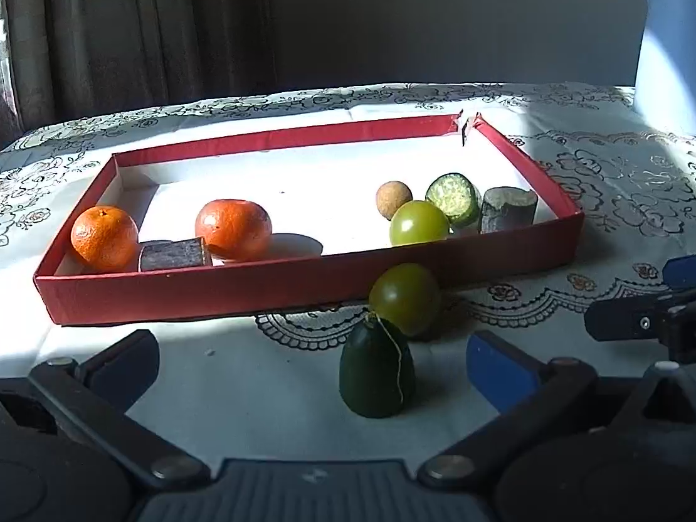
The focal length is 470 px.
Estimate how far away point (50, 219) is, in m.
0.346
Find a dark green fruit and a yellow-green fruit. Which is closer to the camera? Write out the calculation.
Dark green fruit: at (377, 353), depth: about 17.0 cm
Yellow-green fruit: at (405, 297), depth: about 20.4 cm
Comparison: 17.0 < 20.4
Answer: dark green fruit
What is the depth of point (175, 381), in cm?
19.8
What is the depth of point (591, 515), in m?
0.043
